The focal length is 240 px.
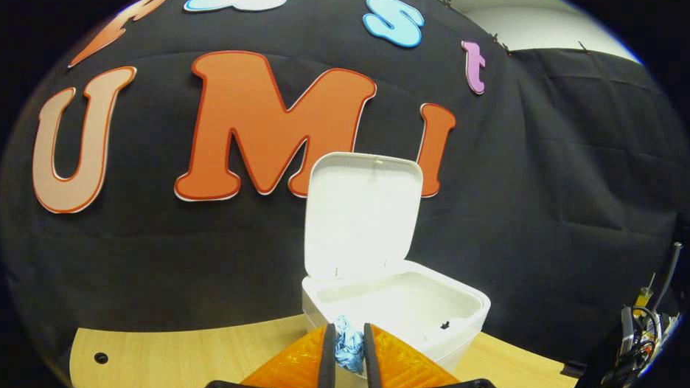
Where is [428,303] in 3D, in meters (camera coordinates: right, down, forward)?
(0.135, 0.194, 0.321)

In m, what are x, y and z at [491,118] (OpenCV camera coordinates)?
(0.562, -0.361, 0.760)

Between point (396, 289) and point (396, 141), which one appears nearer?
point (396, 289)

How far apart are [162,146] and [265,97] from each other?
8.25 inches

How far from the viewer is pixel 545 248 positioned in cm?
59.7

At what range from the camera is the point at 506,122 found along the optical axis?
0.75 metres

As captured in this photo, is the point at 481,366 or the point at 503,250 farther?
the point at 503,250

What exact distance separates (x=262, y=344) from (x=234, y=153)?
1.572 ft

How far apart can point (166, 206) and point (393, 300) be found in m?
0.45

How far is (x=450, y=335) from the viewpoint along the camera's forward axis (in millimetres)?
184

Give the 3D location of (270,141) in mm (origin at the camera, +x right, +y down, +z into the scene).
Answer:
(-138, -116, 421)

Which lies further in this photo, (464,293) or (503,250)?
(503,250)

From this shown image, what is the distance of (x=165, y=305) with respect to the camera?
1.144 feet

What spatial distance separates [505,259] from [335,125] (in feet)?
2.51

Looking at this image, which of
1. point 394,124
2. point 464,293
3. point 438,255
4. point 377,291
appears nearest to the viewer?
point 464,293

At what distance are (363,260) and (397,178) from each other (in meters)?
0.16

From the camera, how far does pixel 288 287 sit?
517 millimetres

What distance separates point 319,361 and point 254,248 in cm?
41.2

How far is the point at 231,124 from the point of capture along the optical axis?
371mm

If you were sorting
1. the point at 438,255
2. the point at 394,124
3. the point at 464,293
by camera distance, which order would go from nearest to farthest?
1. the point at 464,293
2. the point at 394,124
3. the point at 438,255

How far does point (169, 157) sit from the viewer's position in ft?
1.06

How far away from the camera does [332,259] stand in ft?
1.11

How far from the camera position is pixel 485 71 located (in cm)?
72.1
